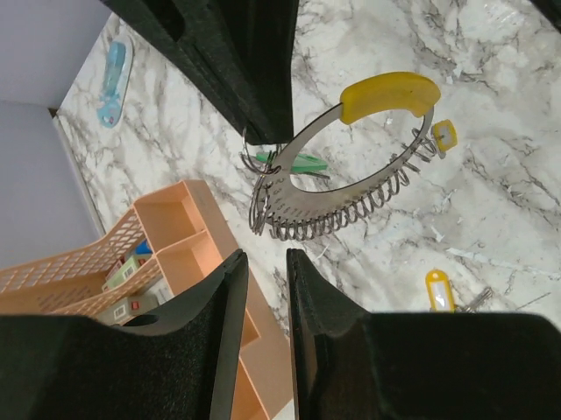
**Question:** Estimate how far the point at (42, 15) lies from the point at (319, 150) in the physical scene. Round it. Say it as you would aloud.
**Answer:** fifty-eight centimetres

**Question:** Report the depth value at the point at (216, 36). Round it. Say it as you would aloud.
**Answer:** ten centimetres

**Question:** depth from camera for the point at (42, 15)
Round it. Say it as you would aloud.
**Answer:** sixty-one centimetres

**Question:** What's the distance to the point at (54, 31) from the camera position? Round it. Say it as you would aloud.
**Answer:** sixty-four centimetres

